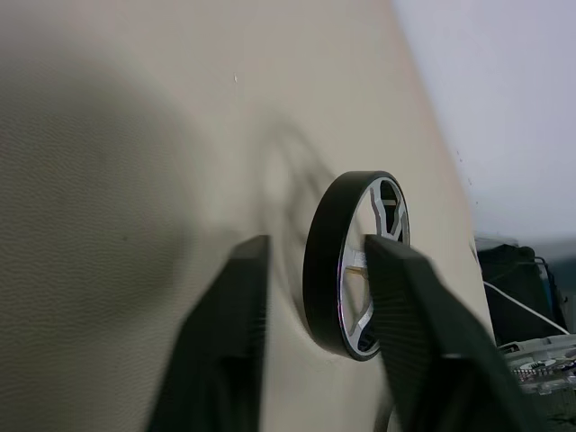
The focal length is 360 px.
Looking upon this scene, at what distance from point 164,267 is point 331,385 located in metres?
0.099

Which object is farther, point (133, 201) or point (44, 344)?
point (133, 201)

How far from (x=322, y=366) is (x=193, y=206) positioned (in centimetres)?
9.0

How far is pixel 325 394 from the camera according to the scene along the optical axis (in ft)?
0.484

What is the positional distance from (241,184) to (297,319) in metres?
0.059

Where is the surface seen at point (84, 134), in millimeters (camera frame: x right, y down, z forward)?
(-49, -20, 86)

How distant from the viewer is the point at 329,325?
0.132 m

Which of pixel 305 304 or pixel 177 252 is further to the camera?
pixel 305 304

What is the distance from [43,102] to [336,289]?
0.351ft

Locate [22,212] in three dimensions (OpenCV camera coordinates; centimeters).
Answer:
(-5.4, -0.1, 7.1)

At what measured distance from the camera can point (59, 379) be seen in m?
0.070

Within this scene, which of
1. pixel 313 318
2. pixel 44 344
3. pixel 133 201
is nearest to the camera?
pixel 44 344

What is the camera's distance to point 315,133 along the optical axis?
0.648ft

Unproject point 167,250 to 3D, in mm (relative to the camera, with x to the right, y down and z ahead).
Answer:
(-33, 9, 98)

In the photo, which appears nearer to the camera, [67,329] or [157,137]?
[67,329]

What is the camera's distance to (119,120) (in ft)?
0.310

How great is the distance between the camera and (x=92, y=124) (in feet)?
0.288

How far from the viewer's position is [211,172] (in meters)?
0.119

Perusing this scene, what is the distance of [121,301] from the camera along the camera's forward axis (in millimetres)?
84

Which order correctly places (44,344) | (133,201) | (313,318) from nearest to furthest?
(44,344) < (133,201) < (313,318)

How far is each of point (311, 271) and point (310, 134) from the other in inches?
3.26

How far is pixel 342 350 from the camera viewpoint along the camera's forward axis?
0.458 ft

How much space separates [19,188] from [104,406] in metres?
0.050
